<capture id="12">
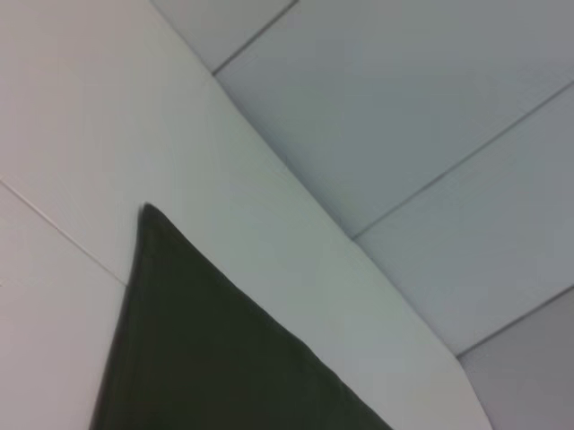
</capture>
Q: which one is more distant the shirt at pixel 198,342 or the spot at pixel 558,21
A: the spot at pixel 558,21
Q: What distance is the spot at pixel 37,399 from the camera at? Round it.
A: 9 inches
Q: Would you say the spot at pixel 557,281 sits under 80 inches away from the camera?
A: yes
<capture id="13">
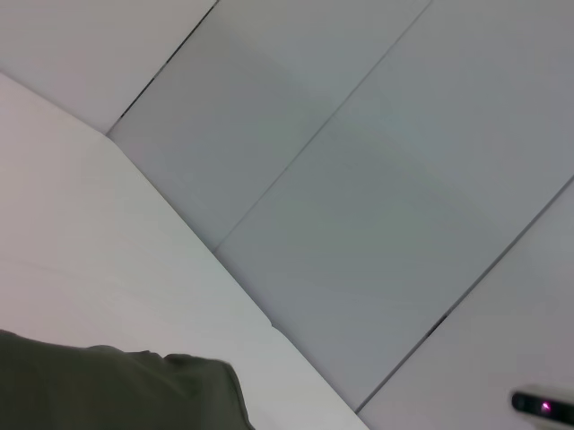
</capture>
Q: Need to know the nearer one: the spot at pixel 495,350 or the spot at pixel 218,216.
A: the spot at pixel 495,350
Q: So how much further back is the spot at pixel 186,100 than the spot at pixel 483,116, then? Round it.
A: 10 inches
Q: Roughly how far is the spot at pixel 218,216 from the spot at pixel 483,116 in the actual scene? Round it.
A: 20 inches
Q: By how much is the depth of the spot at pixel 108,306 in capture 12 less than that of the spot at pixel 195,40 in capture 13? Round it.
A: 34 inches
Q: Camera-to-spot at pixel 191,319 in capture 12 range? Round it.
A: 14 inches
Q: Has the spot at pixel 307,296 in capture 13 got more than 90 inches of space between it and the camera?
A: no
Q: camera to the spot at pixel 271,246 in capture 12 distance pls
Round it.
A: 24 inches
